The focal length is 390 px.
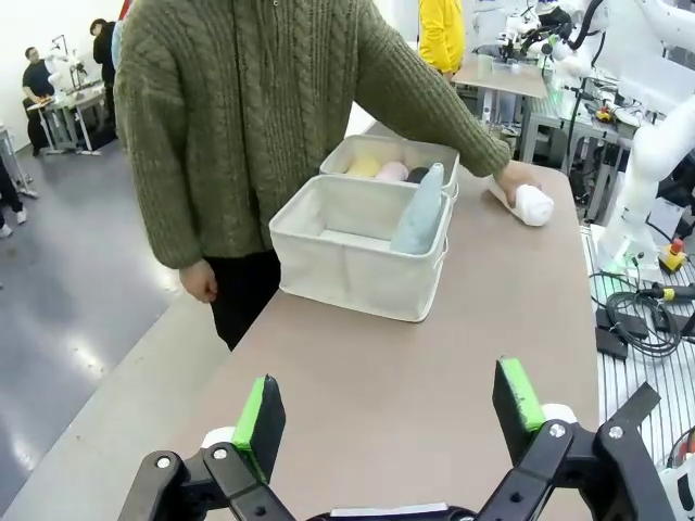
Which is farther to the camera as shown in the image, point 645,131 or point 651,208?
point 651,208

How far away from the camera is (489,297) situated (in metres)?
0.70

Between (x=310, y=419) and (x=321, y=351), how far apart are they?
125mm

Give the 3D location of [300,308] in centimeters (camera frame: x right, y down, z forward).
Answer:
(-7.9, 7.7, 69.1)

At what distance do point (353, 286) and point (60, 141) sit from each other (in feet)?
17.25

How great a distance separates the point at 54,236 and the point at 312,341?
9.791 feet

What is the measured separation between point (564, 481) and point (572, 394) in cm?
55.2

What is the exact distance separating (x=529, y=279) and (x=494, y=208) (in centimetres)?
26.0

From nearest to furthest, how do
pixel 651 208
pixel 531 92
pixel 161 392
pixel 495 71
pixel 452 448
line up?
pixel 452 448 → pixel 651 208 → pixel 161 392 → pixel 531 92 → pixel 495 71

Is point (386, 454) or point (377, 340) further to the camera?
point (377, 340)

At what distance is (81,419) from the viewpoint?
1.38 m

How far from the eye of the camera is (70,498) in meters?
1.09

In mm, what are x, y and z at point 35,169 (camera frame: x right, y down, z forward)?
(-3835, -1182, 3708)

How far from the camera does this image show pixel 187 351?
169.7 centimetres

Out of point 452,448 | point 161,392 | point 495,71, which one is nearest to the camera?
point 452,448

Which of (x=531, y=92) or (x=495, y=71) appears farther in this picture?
(x=495, y=71)

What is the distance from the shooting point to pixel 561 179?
1.05 m

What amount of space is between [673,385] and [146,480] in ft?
3.30

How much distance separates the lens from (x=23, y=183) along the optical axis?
312.7 cm

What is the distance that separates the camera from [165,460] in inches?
3.56

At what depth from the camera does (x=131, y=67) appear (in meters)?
0.52

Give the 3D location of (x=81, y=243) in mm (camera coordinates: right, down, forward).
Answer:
(-1928, -159, 2445)

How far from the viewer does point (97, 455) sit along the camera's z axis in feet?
4.13
